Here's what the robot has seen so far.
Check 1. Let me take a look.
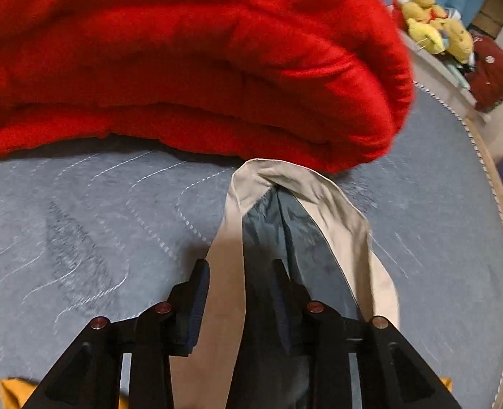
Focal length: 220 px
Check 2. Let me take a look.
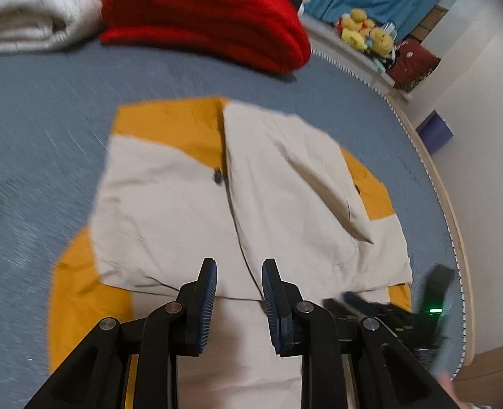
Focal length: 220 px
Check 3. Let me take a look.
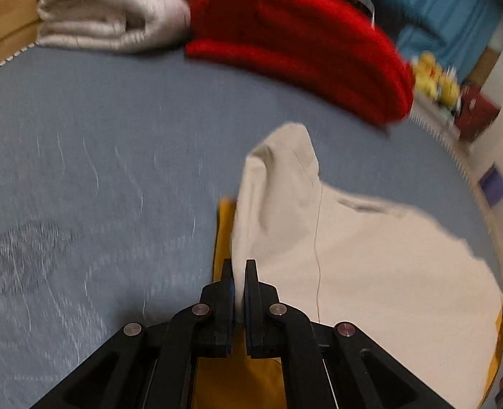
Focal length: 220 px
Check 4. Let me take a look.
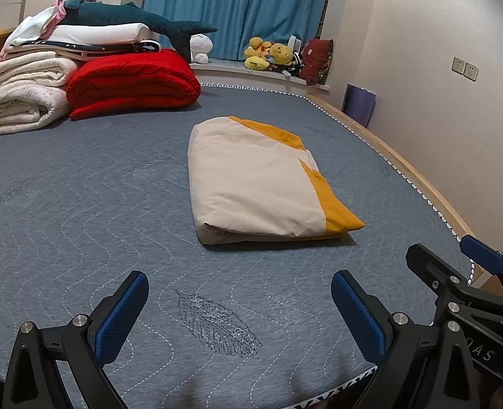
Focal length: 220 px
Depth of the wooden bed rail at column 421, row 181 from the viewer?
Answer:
27.0 inches.
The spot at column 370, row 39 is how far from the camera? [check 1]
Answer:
3.4 inches.
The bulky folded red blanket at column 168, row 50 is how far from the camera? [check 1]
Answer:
3.7 inches.
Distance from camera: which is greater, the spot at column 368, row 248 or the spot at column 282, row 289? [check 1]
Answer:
The spot at column 368, row 248.
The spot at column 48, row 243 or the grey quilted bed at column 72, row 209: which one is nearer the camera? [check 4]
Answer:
The spot at column 48, row 243.
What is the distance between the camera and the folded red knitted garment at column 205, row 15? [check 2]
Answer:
15.0 inches.
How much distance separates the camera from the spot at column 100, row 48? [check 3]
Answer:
13.8 inches.
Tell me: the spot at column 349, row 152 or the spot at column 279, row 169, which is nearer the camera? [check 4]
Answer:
The spot at column 279, row 169.
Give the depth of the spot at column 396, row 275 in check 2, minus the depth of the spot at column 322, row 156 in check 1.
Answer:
4.0 inches.
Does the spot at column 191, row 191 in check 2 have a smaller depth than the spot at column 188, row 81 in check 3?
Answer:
Yes.
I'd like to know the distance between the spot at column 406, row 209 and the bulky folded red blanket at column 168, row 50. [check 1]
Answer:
13.0 inches.
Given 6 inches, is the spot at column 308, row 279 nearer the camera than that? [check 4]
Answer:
No.
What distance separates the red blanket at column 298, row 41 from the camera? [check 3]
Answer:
14.2 inches.
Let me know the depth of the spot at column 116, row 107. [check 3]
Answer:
10.5 inches.
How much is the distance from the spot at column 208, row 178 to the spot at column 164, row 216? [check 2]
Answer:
3.0 inches.
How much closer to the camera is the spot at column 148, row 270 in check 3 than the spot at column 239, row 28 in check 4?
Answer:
54.8 inches.
